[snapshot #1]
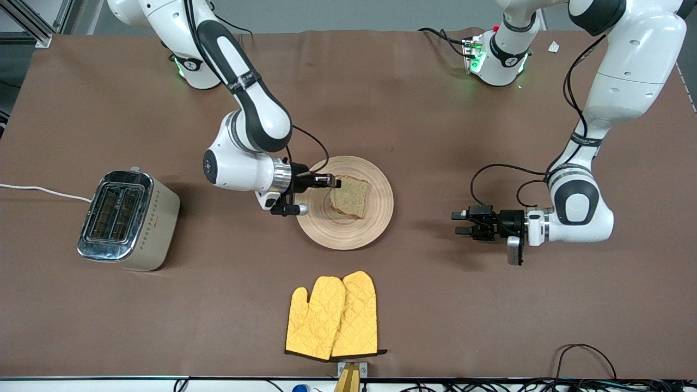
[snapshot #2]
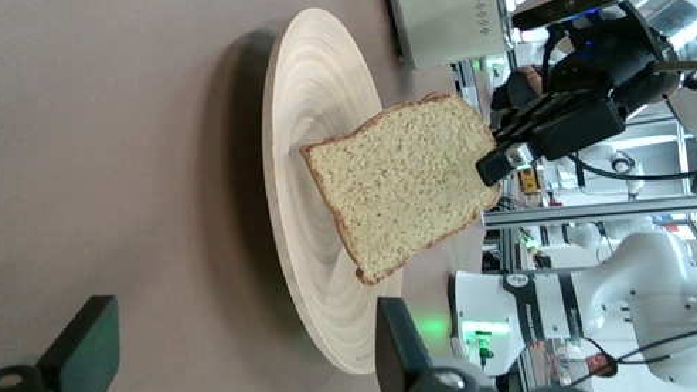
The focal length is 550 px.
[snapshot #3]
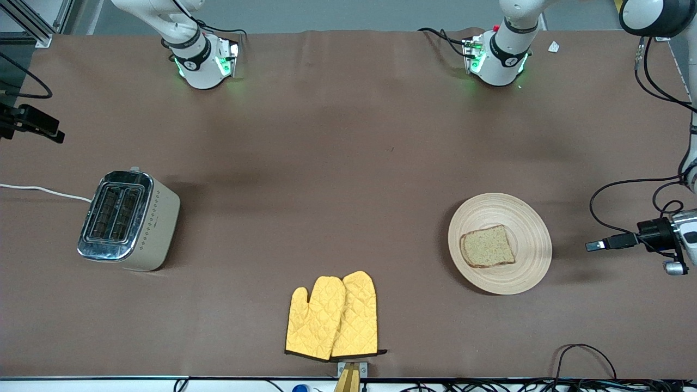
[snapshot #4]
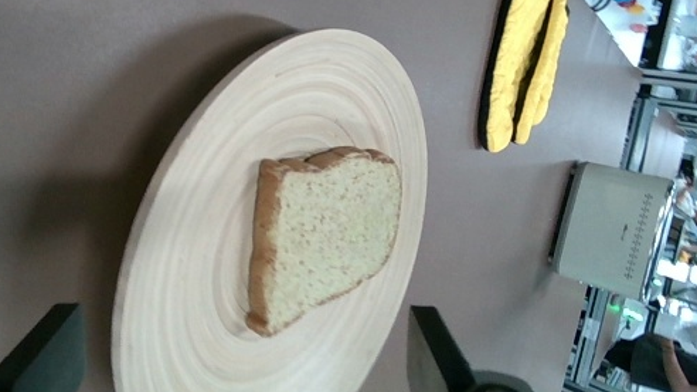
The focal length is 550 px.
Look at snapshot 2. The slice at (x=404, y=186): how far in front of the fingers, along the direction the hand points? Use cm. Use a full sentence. The approach depth from the fingertips to the slice at (x=404, y=186) is about 29.6 cm.
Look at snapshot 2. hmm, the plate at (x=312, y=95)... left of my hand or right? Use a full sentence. With the gripper as reference, the plate at (x=312, y=95) sits to the right.
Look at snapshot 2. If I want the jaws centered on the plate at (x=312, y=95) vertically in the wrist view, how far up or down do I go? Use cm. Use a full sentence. Relative to where the jaws point in the wrist view, the plate at (x=312, y=95) is 6.4 cm up.
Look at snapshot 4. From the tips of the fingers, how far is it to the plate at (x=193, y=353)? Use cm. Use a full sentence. Measured at the fingertips, my distance to the plate at (x=193, y=353) is 17.5 cm.
